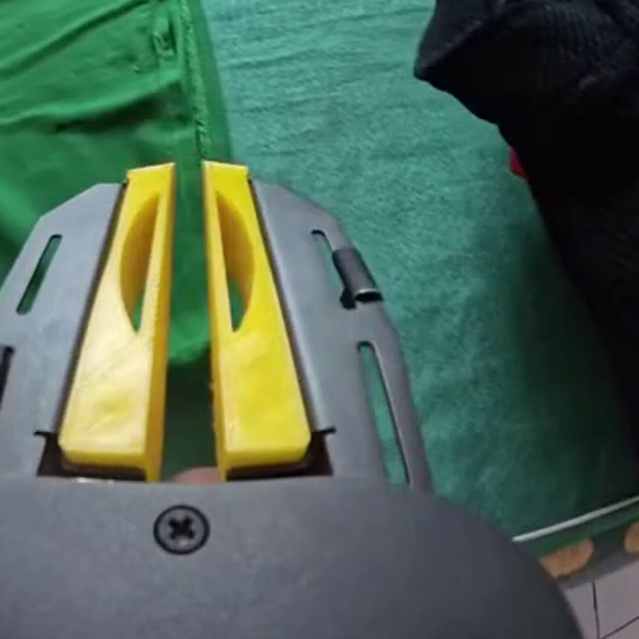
Guess how far pixel (x=540, y=273) is from the lens. Round it.
Answer:
35 centimeters
quick q: pixel (x=520, y=501) under 56 centimeters from the cam?
Answer:
yes
Let me check the distance from pixel (x=572, y=126) to pixel (x=540, y=273). Round it.
Answer:
14 centimeters
